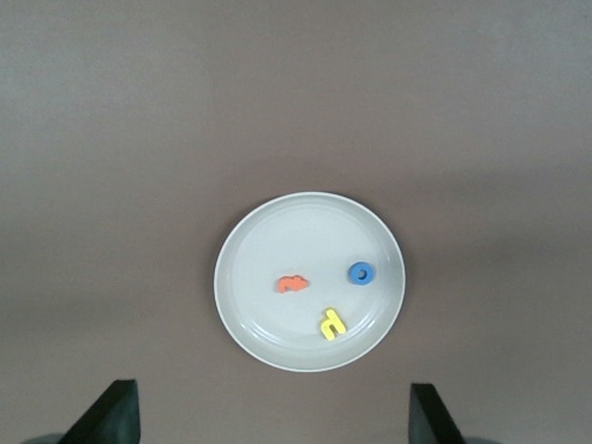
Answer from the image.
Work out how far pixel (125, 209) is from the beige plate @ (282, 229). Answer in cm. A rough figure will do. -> 16 cm
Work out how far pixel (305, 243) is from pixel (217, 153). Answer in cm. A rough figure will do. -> 13 cm
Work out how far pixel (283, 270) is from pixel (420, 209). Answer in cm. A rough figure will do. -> 16 cm
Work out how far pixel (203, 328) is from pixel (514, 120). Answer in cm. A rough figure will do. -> 40 cm
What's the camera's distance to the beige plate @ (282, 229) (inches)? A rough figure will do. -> Roughly 19 in from the viewpoint.
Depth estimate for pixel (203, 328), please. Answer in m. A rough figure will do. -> The camera is 0.51 m from pixel (203, 328).
